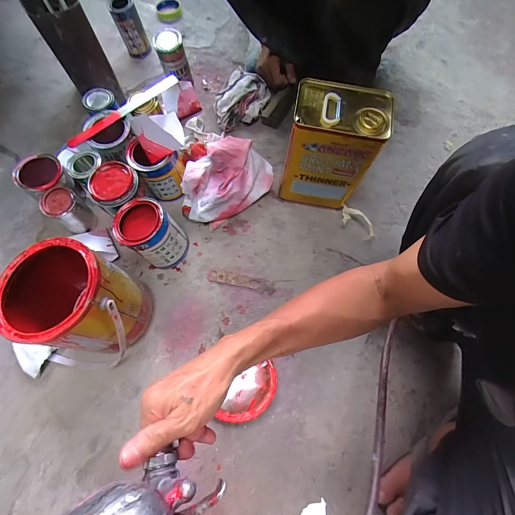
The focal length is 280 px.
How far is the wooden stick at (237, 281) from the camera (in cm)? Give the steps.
Endpoints: (208, 273), (275, 289)
Real size ~ 15.5 cm
Size in pixels = sqrt((275 - 208)**2 + (289 - 273)**2) = 69 px
Distance from the camera = focal length * real size / size in pixels = 280 * 15.5 / 69 = 62.9 cm
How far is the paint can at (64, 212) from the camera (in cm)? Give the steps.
Endpoints: (43, 193), (95, 227)
Real size ~ 14.2 cm
Size in pixels = sqrt((95 - 43)**2 + (227 - 193)**2) = 62 px
Distance from the camera = focal length * real size / size in pixels = 280 * 14.2 / 62 = 64.1 cm
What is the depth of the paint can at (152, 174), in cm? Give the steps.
Endpoints: (134, 137), (181, 197)
Real size ~ 17.6 cm
Size in pixels = sqrt((181 - 134)**2 + (197 - 137)**2) = 76 px
Distance from the camera = focal length * real size / size in pixels = 280 * 17.6 / 76 = 64.8 cm
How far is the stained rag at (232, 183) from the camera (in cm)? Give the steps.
Endpoints: (181, 180), (273, 180)
Real size ~ 21.9 cm
Size in pixels = 273 - 181 = 92 px
Distance from the camera = focal length * real size / size in pixels = 280 * 21.9 / 92 = 66.7 cm
